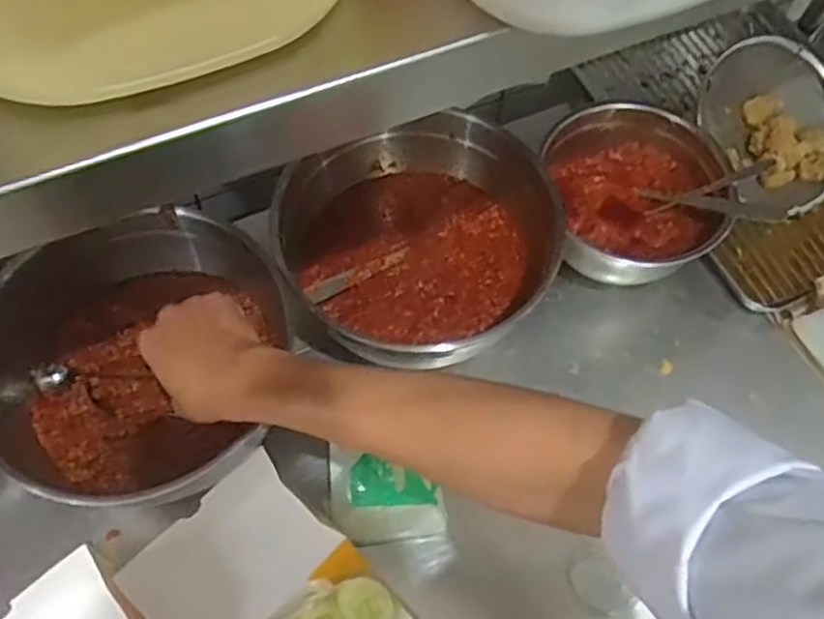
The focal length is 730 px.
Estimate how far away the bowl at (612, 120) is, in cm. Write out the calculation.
Endpoints: (544, 164), (724, 165)
Real size ≈ 18.2 cm
Apparent size = sqrt((724 - 544)^2 + (165 - 164)^2) = 180 px
Depth = focal length * real size / apparent size = 730 * 18.2 / 180 = 73.8 cm
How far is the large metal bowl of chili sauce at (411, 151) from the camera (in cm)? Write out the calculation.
Endpoints: (270, 235), (564, 235)
Real size ≈ 28.4 cm
Apparent size = 564 - 270 = 294 px
Depth = focal length * real size / apparent size = 730 * 28.4 / 294 = 70.5 cm
